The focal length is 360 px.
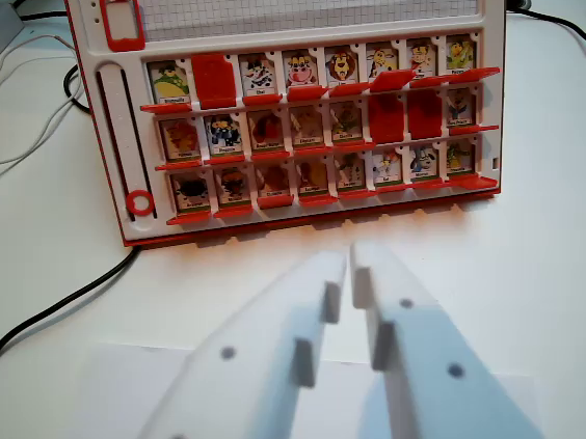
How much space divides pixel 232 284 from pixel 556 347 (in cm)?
22.7

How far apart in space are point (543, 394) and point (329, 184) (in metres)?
0.200

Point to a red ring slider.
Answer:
(139, 201)

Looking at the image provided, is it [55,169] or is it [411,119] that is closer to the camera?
[411,119]

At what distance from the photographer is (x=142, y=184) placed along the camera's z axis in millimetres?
272

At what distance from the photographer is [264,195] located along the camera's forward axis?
0.940 ft

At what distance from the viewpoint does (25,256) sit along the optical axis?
28.9cm

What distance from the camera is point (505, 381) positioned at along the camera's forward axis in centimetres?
22.3

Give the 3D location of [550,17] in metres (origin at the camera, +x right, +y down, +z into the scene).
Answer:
(0.322, -0.255, 0.434)

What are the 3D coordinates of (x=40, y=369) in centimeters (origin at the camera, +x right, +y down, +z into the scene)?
(-16.6, 9.9, 24.5)

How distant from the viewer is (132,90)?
253 millimetres

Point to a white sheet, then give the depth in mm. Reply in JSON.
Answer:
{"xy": [110, 394], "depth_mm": 234}

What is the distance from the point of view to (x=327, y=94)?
0.866 ft

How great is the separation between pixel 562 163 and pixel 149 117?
0.350 metres

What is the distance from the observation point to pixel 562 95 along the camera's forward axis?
36.1cm

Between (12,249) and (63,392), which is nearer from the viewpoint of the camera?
(63,392)

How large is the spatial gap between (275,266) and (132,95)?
157mm

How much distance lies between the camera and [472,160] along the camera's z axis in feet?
0.959

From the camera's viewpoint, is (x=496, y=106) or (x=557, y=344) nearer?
(x=557, y=344)
